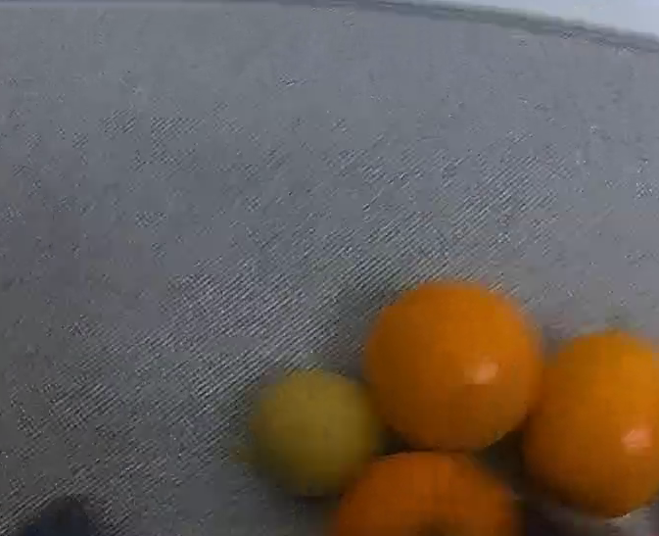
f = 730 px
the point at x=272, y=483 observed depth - 15.6 cm
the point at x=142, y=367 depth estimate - 16.6 cm
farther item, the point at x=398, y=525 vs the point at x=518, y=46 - The point at x=518, y=46
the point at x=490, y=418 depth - 14.5 cm
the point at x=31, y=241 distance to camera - 17.7 cm
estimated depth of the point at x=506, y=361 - 14.7 cm
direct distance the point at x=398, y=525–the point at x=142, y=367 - 7.1 cm
